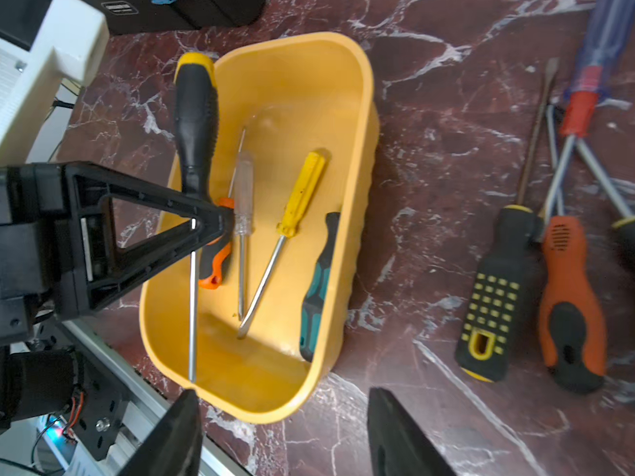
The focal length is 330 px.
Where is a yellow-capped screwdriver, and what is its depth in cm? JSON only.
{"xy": [306, 181], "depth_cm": 26.5}
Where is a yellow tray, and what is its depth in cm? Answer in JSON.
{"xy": [293, 85], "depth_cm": 28.7}
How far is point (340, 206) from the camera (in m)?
0.263
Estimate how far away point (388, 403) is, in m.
0.084
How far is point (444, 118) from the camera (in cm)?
24.1
